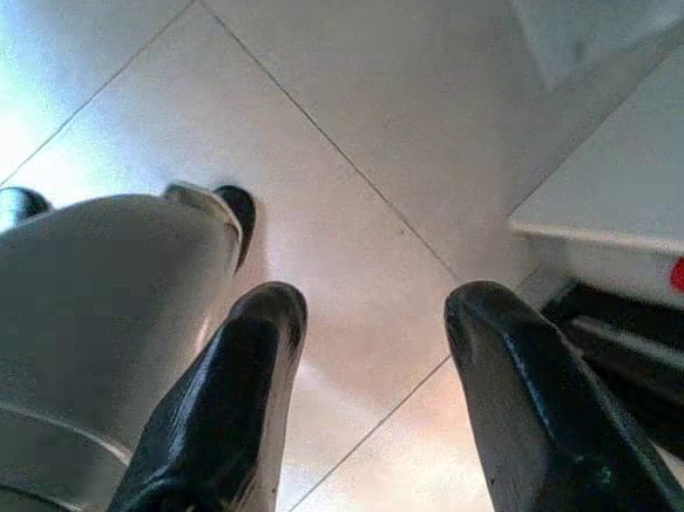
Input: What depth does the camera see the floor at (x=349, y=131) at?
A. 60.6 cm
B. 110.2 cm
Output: A
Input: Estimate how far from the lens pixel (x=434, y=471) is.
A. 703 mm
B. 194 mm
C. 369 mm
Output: A
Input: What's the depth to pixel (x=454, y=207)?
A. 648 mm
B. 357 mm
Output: A
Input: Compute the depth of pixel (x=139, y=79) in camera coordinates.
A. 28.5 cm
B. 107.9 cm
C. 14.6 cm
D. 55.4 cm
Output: D
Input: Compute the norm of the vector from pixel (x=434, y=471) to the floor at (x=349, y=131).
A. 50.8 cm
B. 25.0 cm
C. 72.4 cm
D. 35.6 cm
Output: A
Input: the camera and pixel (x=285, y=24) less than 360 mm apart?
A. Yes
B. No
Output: B
